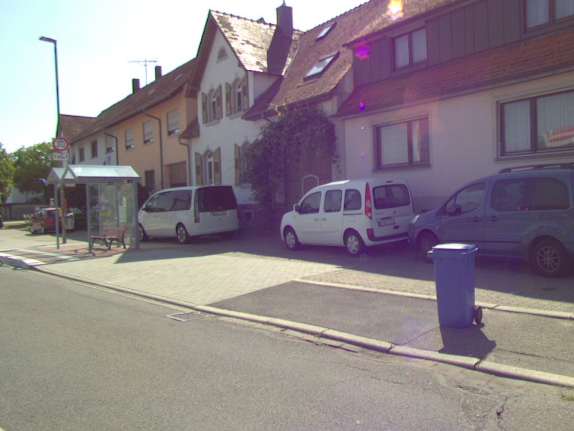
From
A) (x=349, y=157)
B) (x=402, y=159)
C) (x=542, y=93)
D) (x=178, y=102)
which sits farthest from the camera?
(x=178, y=102)

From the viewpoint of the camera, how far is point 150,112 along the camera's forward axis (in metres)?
31.1

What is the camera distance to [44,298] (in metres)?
9.65

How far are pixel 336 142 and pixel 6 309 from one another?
1043cm

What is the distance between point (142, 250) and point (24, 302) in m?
7.68

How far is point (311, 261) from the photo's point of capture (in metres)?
11.6

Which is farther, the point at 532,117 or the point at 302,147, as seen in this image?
the point at 302,147

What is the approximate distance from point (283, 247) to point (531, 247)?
7836mm

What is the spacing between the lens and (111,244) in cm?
2064

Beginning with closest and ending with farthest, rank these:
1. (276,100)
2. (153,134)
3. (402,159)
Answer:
(402,159)
(276,100)
(153,134)

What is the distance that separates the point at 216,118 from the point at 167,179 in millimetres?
6914

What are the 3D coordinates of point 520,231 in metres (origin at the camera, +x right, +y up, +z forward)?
(4.04, -0.27, 8.43)

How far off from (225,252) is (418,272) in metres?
6.95

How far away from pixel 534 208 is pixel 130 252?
1228 cm

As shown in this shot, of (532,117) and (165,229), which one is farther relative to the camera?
(165,229)

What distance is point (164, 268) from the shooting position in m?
12.4

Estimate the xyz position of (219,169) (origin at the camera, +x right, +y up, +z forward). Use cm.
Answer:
(-295, 204, 2369)

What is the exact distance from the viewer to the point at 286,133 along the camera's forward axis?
58.2 ft

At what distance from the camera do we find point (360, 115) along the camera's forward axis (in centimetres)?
1536

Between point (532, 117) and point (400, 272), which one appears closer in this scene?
point (400, 272)

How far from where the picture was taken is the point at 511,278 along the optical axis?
25.9ft

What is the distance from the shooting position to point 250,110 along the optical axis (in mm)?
20480

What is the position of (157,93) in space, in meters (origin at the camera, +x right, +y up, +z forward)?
(-7.61, 7.12, 31.89)
